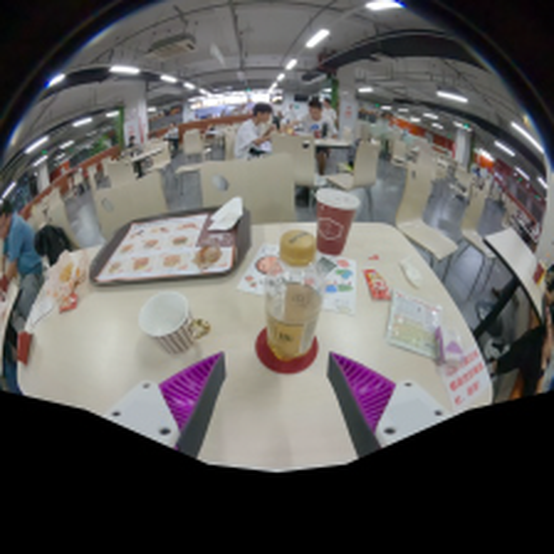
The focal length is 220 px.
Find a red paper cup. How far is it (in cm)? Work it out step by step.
Position in the image: (335, 221)
Endpoints: (317, 221), (352, 221)
Apparent size = 352 - 317 = 35 px
True size ≈ 6.9 cm
Depth = focal length · true size / apparent size = 220 · 6.9 / 35 = 43.4 cm
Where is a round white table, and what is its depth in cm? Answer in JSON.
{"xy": [112, 372], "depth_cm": 24.1}
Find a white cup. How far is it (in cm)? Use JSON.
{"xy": [169, 317], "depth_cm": 31.2}
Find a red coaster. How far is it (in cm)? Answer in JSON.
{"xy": [290, 367], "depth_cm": 27.8}
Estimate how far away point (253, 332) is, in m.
0.32
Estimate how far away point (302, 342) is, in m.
0.24
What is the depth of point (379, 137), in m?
4.98
